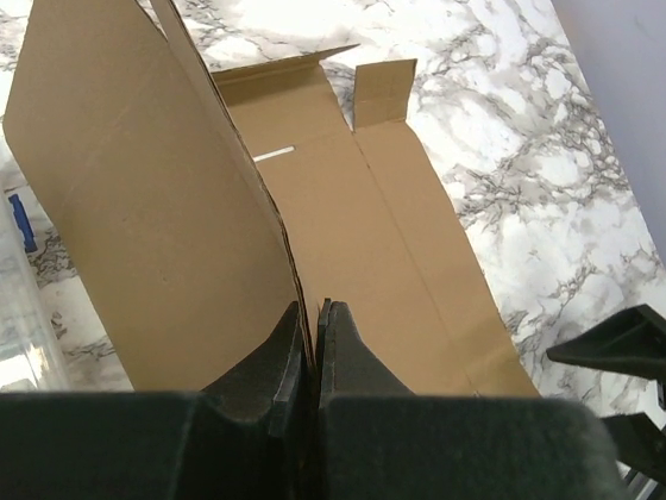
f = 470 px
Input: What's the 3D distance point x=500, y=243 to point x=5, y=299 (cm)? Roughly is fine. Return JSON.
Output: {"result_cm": 41}
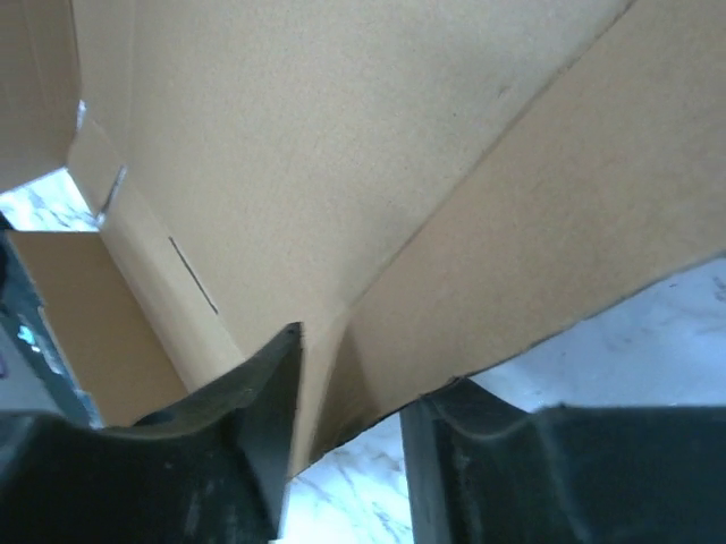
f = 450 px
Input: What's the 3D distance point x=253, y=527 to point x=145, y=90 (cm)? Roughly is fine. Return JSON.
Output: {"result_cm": 23}
